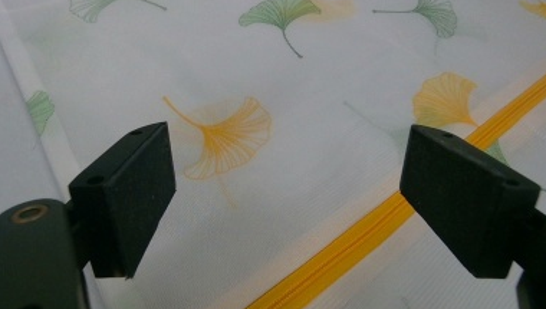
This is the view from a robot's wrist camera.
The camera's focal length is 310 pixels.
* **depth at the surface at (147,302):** 115 mm
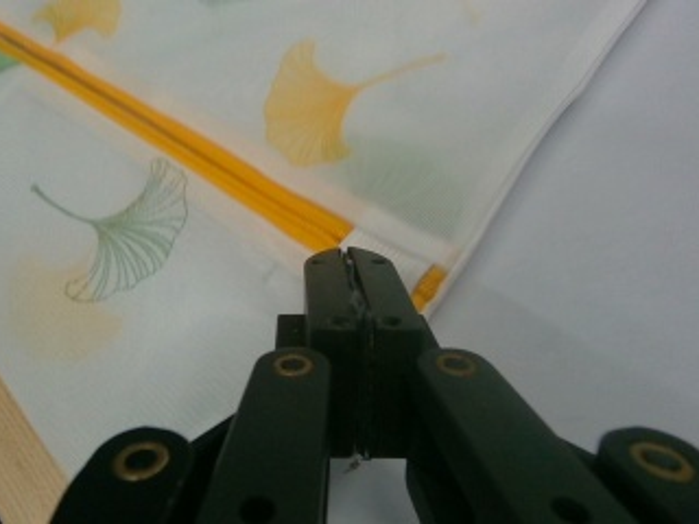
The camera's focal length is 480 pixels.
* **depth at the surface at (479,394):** 64 mm
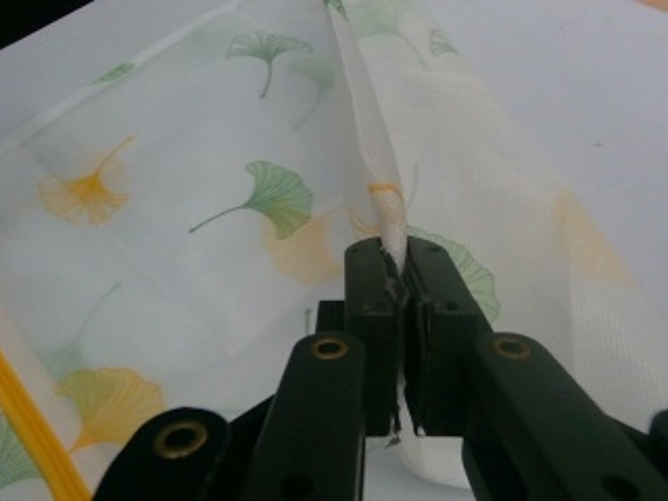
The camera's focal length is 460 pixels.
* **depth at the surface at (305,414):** 58 mm
